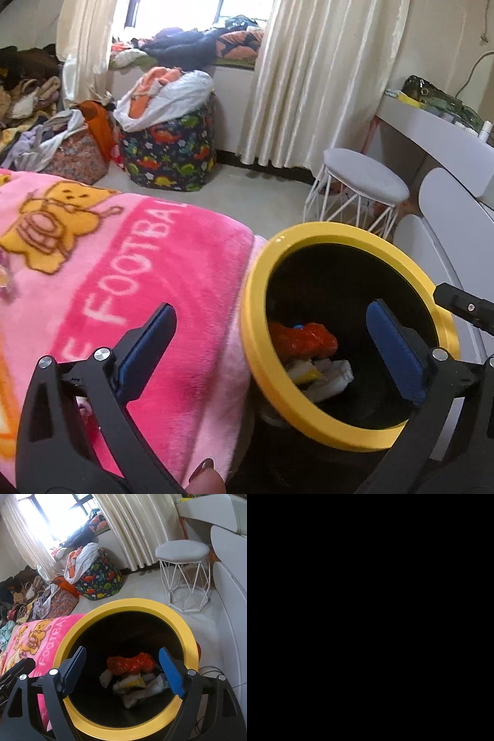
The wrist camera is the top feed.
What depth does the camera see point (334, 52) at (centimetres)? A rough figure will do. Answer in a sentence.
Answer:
Looking through the camera, point (334, 52) is about 81 cm away.
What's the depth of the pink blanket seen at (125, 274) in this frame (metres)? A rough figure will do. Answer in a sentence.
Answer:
The pink blanket seen at (125, 274) appears at a camera distance of 0.23 m.
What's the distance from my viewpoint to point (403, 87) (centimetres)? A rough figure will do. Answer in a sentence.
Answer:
Point (403, 87) lies at roughly 86 cm from the camera.
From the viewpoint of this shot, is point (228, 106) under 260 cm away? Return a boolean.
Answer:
True
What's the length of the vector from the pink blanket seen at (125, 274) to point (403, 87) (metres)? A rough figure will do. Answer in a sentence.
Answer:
The pink blanket seen at (125, 274) and point (403, 87) are 1.50 m apart.
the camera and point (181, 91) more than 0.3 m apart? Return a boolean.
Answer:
True
